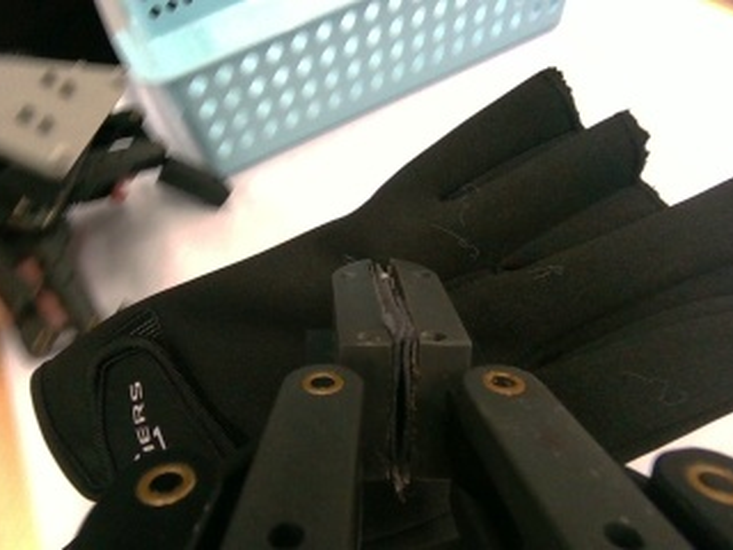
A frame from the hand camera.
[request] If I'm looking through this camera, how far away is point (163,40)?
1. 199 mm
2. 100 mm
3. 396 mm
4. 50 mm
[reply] 3
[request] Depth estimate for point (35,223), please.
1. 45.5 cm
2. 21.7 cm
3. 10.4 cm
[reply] 2
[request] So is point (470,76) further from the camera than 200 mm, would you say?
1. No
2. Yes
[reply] 2
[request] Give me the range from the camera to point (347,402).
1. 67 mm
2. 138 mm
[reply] 1
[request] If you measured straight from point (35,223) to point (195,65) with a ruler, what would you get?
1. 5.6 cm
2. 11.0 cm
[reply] 2
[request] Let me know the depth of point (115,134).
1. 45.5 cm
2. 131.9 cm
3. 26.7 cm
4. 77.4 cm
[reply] 3
